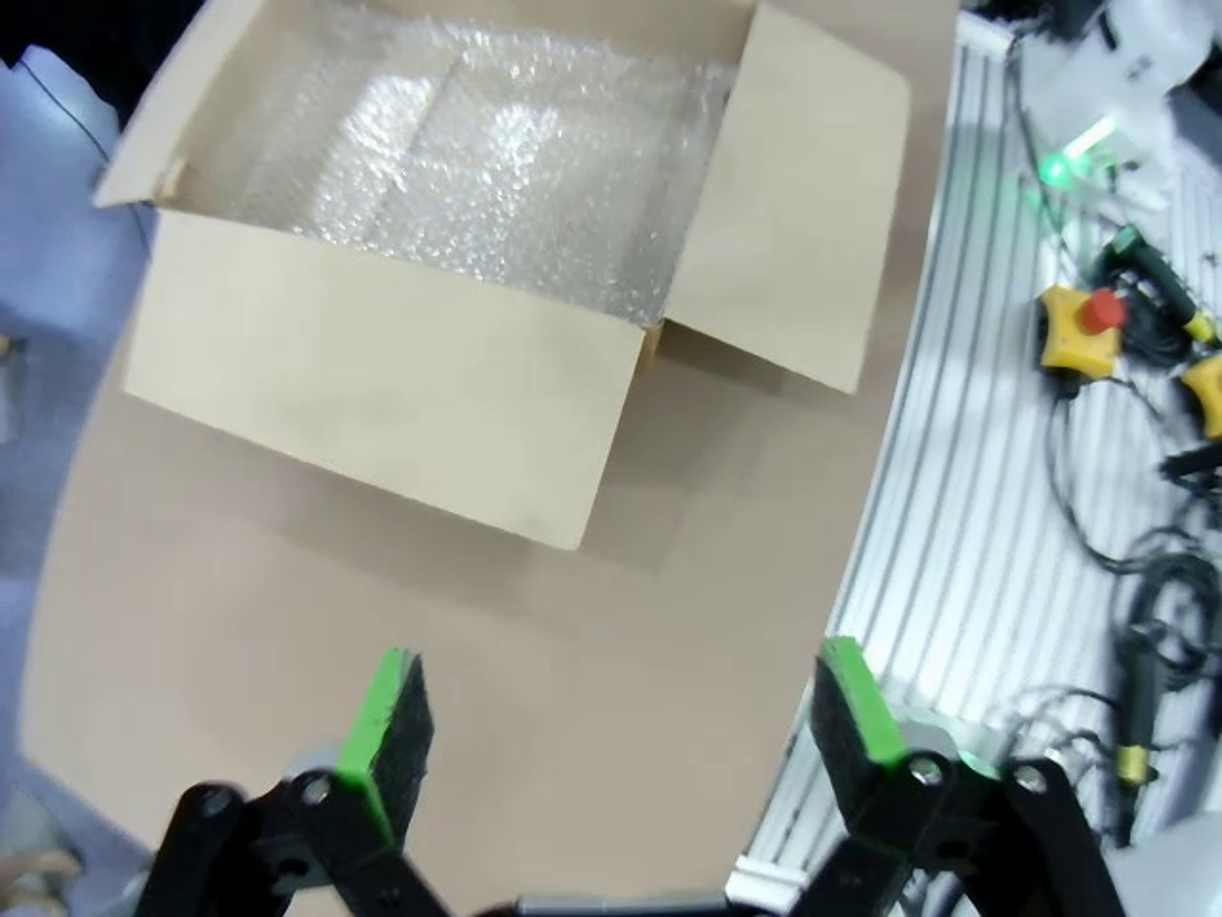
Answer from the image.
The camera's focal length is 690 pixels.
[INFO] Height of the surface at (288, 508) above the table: 0.0 cm.
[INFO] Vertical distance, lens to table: 45.0 cm.
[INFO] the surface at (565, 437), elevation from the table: 8.3 cm.
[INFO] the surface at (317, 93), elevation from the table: 2.2 cm.
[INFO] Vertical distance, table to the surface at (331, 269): 9.6 cm.
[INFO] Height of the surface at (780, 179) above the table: 9.9 cm.
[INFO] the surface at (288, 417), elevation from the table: 7.6 cm.
